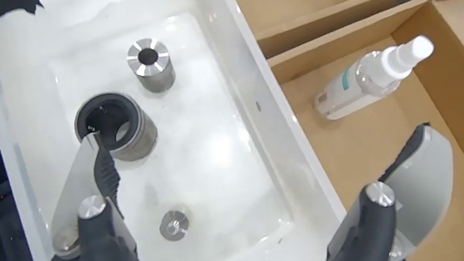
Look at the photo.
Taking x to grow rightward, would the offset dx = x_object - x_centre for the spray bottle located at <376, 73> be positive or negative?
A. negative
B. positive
B
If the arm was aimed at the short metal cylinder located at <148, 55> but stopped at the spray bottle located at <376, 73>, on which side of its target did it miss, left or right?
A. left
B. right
B
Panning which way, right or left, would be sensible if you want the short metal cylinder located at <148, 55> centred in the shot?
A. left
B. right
A
